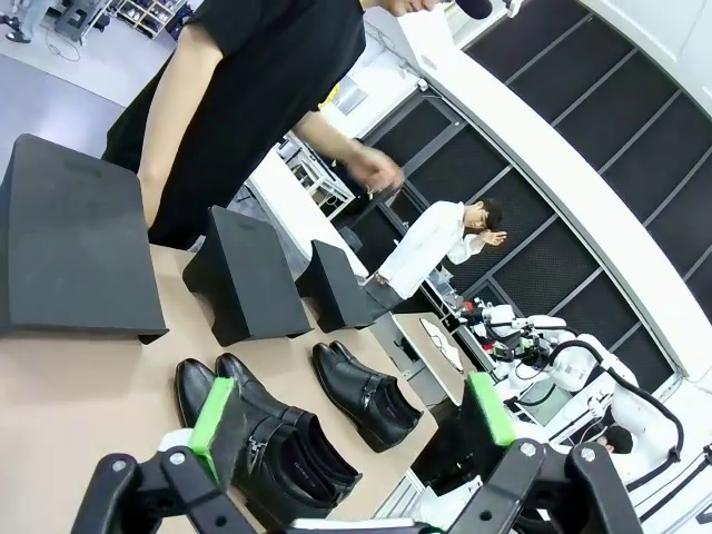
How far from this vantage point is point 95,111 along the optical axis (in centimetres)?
216.4

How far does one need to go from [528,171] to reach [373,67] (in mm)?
2319

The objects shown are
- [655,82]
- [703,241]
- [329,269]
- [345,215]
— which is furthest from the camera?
[345,215]

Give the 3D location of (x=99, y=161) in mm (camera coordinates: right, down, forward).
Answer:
(-348, -151, 458)

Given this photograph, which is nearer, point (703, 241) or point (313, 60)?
point (313, 60)

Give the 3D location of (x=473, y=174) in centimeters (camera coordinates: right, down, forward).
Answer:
(134.5, -113.0, 438.7)

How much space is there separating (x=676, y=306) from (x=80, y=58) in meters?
5.681

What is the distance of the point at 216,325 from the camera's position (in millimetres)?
648

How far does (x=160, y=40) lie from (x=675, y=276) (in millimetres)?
6568

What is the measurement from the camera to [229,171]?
795 mm

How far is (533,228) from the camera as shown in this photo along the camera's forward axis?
4033 mm

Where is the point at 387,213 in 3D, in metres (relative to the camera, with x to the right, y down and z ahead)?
(0.385, -0.720, 4.797)

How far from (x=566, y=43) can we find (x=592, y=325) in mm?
3203

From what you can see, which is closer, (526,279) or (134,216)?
(134,216)

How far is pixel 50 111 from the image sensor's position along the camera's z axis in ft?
5.697

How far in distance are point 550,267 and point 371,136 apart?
2700 mm

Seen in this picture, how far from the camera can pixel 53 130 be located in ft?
5.528

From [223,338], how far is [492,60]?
4730 millimetres

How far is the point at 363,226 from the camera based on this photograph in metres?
4.938

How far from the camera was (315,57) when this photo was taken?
27.02 inches

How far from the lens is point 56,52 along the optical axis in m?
2.065

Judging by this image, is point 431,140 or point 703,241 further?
point 431,140

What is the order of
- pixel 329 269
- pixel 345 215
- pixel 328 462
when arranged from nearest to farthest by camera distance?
pixel 328 462 → pixel 329 269 → pixel 345 215
